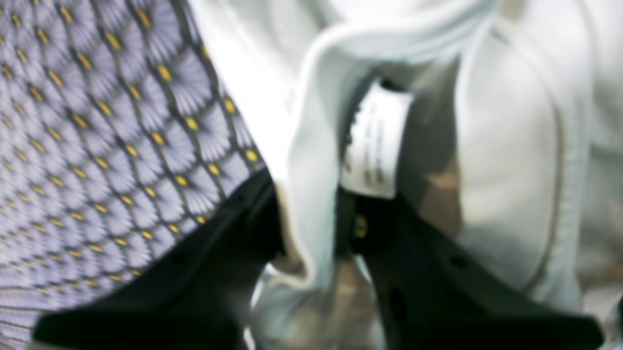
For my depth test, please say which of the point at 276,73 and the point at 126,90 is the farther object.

the point at 126,90

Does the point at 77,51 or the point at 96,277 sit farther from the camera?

the point at 96,277

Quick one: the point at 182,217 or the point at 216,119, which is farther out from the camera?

the point at 182,217

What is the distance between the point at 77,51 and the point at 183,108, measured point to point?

about 2.8 inches

